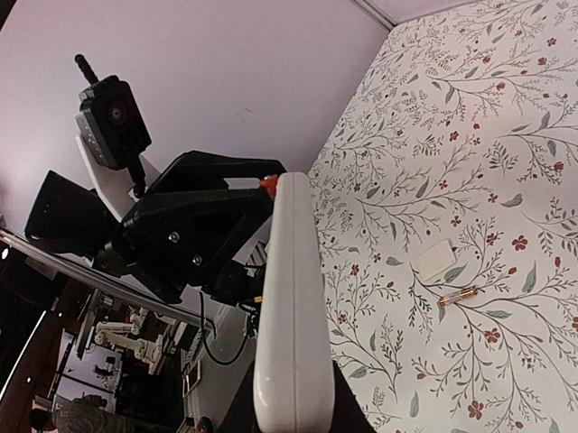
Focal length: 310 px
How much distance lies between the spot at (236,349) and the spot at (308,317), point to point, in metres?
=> 0.689
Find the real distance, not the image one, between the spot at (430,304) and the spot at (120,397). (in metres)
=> 4.136
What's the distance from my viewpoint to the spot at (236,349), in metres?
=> 0.678
